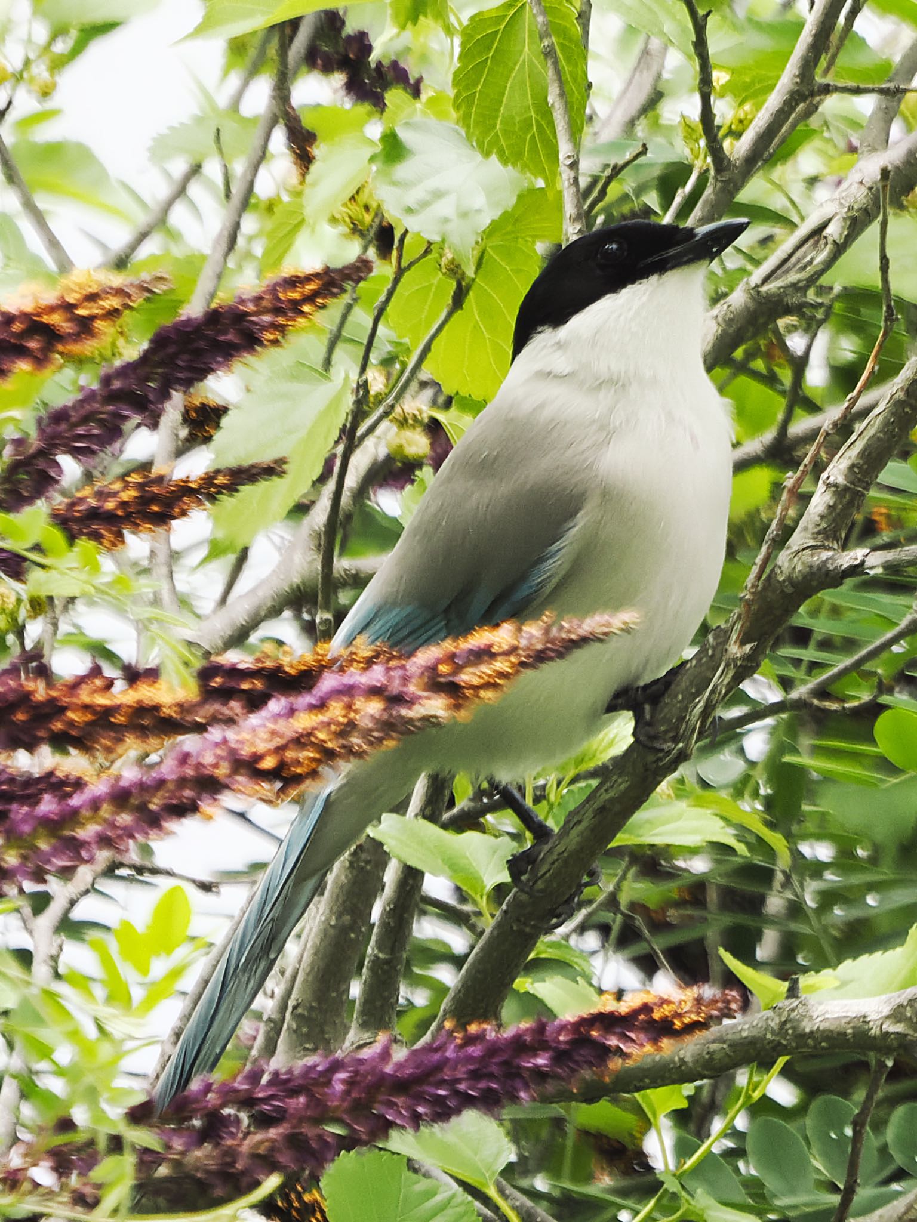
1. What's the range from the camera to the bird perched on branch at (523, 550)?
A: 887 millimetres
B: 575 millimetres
B: 575 millimetres
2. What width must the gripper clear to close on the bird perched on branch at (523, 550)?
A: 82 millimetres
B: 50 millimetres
A: 82 millimetres
